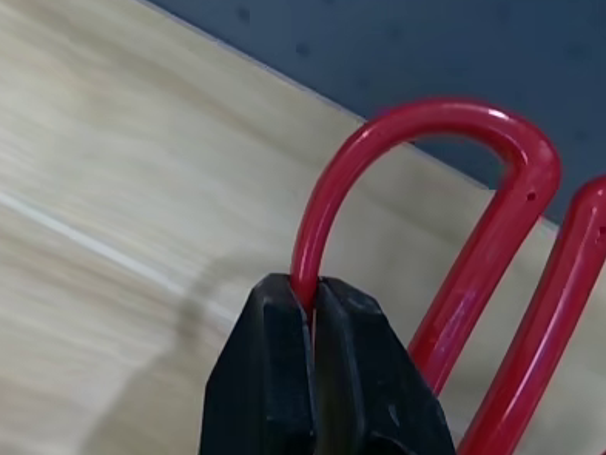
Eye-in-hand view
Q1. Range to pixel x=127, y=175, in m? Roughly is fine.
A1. 0.20

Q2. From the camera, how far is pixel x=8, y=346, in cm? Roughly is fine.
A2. 16

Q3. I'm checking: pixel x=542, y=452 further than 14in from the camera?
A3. no

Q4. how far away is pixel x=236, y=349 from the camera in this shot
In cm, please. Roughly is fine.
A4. 10

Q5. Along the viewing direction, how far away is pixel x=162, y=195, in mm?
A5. 201

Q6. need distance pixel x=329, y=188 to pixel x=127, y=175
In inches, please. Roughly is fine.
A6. 4

